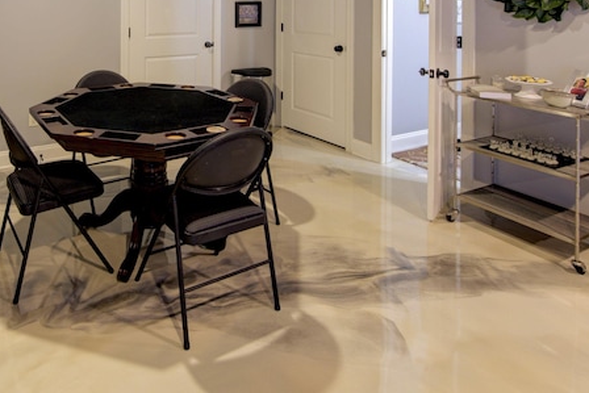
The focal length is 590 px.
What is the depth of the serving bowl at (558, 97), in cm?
318.6
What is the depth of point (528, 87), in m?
3.48
